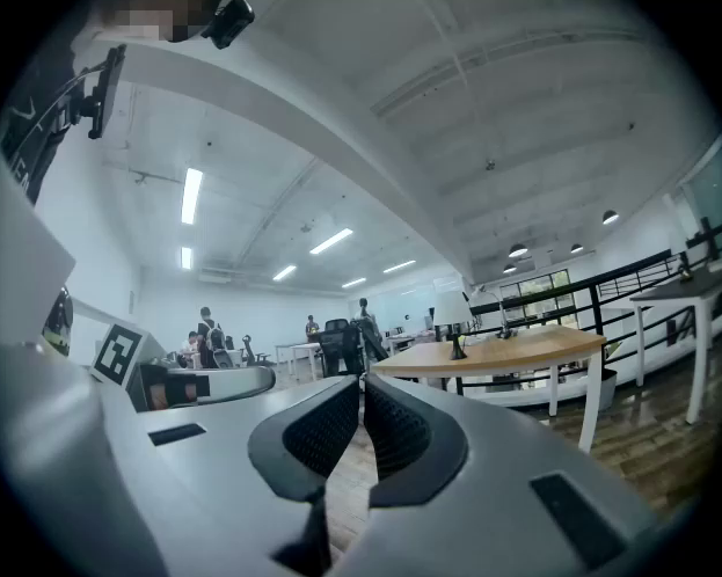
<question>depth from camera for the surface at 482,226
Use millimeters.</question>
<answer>4672</answer>
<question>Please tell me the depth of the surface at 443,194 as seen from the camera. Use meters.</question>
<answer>3.446</answer>
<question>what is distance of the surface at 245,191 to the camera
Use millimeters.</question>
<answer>2474</answer>
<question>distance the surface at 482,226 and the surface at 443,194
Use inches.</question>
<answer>91.0</answer>
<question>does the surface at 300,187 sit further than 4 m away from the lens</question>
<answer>no</answer>
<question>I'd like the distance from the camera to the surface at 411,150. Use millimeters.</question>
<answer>2339</answer>
